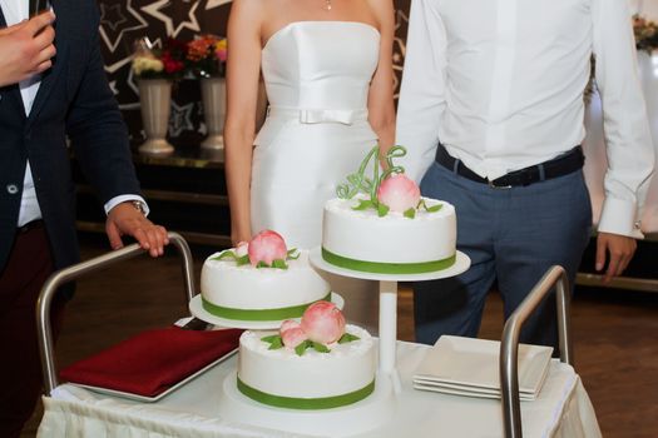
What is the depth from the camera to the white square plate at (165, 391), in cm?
207.6
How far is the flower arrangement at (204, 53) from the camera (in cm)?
702.0
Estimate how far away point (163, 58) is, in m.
6.986
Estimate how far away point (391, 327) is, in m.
2.096
